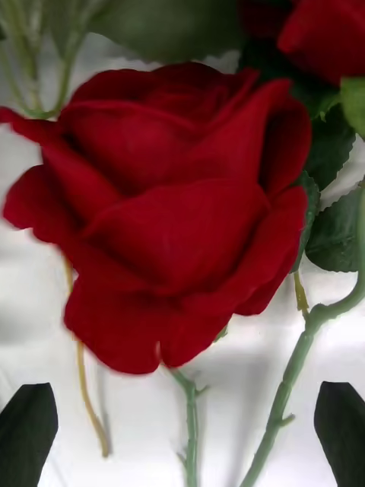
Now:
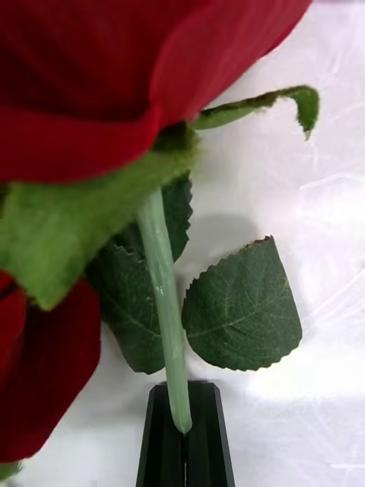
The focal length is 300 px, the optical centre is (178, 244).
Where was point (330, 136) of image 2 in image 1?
out of view
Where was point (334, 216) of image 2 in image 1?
out of view
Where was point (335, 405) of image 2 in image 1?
out of view
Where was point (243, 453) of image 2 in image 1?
out of view
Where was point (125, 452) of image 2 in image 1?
[279, 343]
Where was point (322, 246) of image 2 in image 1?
out of view
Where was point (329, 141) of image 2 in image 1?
out of view
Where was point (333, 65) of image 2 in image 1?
out of view
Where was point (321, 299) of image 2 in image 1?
out of view
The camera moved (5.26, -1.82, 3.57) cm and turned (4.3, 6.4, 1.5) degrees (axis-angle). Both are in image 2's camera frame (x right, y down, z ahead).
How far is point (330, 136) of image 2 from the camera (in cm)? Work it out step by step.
Same point in image 1: out of view, so can't triangulate
Depth by eye ≈ 7.4 cm
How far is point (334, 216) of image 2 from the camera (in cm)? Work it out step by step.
Same point in image 1: out of view, so can't triangulate
Depth by eye ≈ 7.9 cm
